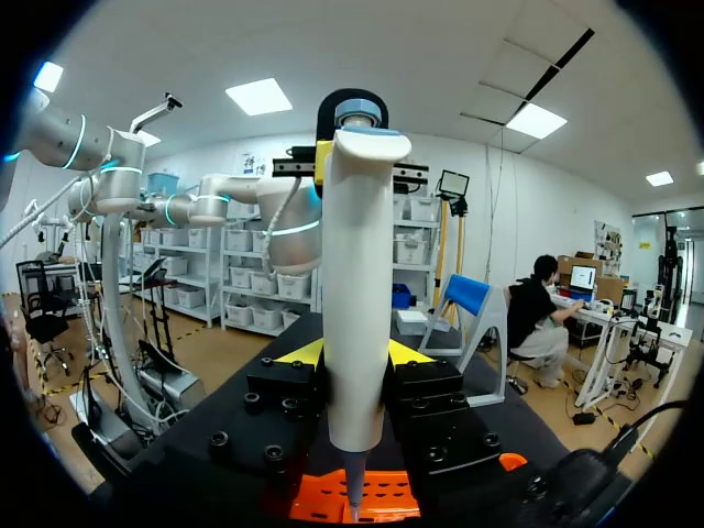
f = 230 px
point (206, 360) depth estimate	1.65 meters
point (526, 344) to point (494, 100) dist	2.24 meters
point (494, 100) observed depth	1.61 meters
